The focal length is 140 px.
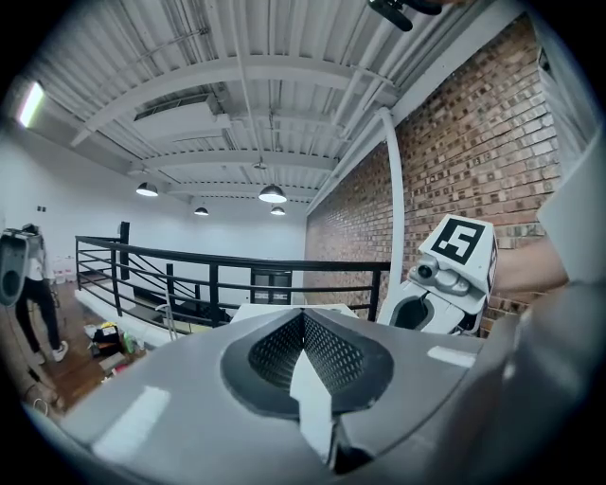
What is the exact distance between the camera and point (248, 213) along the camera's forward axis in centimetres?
533.8

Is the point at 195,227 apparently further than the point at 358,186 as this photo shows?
Yes

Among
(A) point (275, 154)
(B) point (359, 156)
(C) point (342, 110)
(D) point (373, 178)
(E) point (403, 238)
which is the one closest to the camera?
(E) point (403, 238)

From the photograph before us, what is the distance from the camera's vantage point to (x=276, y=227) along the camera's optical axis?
5548 millimetres

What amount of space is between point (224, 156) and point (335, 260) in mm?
3183

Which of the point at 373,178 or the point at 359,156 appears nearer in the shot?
the point at 373,178

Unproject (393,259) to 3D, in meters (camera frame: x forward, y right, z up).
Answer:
(1.030, 0.727, -0.158)

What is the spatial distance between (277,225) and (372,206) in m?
4.326

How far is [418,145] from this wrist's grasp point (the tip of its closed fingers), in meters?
1.524

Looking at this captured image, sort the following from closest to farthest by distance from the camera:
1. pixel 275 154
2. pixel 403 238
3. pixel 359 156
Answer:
pixel 403 238
pixel 359 156
pixel 275 154

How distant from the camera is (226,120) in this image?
1449 mm

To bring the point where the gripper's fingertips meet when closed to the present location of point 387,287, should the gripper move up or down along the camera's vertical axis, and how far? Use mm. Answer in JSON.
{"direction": "down", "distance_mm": 439}

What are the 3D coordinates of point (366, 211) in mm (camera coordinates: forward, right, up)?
(1780, 848, 367)

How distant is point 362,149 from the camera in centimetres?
185.3

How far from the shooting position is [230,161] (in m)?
2.618

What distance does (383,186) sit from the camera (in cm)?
142.4

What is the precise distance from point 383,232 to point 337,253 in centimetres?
132.3

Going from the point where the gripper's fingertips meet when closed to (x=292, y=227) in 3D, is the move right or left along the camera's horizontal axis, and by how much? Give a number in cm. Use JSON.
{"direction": "left", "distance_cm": 43.3}

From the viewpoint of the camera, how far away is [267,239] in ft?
18.066

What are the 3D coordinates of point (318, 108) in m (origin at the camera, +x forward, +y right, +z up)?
(1.617, 0.227, 1.879)

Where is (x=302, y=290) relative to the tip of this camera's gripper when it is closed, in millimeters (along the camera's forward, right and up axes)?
(1035, -10, -370)

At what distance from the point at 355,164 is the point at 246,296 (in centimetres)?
623.5

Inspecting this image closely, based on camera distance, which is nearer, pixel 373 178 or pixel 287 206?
pixel 373 178

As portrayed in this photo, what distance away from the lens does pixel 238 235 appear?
5.291 meters

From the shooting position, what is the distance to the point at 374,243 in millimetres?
1577

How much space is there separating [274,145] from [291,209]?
3.151 m

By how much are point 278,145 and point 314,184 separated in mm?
2125
